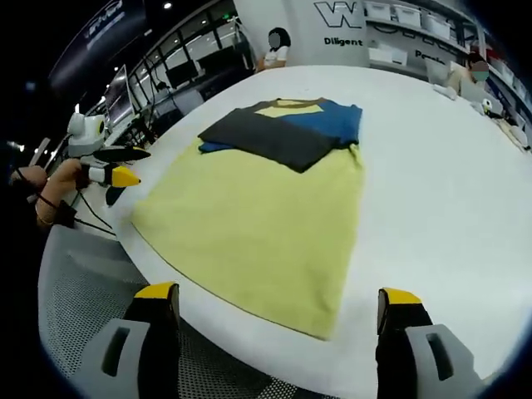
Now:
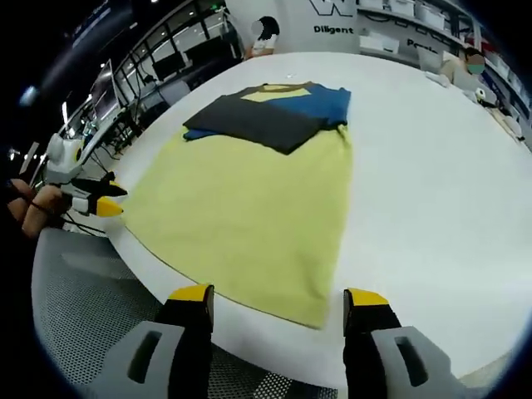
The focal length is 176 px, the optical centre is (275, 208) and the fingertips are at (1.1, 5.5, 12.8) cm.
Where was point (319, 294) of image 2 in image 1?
[328, 307]
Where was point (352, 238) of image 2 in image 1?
[362, 254]
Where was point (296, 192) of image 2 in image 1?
[308, 210]
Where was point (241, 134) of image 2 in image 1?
[255, 149]
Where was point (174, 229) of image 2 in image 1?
[188, 239]
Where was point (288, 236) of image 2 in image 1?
[300, 251]
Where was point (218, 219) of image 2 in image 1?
[232, 231]
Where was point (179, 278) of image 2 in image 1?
[192, 287]
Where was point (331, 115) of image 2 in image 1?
[343, 134]
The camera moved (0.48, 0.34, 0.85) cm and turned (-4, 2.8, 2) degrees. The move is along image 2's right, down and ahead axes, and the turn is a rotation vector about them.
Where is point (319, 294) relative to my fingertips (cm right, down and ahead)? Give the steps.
Match in image 1: (328, 307)
Lens distortion: too large to triangulate
Depth ≈ 12.1 cm
Right of the camera ≈ 3.4 cm
Down from the camera ≈ 6.6 cm
From the fingertips = (right, down, depth) - fingertips = (3.4, 6.6, 12.1) - (1.1, 5.5, 12.8) = (2.3, 1.1, -0.7) cm
Between the fingers? maybe
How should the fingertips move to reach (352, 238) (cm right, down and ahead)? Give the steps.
Match in image 1: (362, 254)
Lens distortion: too large to triangulate
Depth ≈ 14.0 cm
Right of the camera ≈ 6.7 cm
Down from the camera ≈ 2.6 cm
From the fingertips = (right, down, depth) - fingertips = (6.7, 2.6, 14.0) - (1.1, 5.5, 12.8) = (5.6, -2.9, 1.2) cm
Between the fingers? no
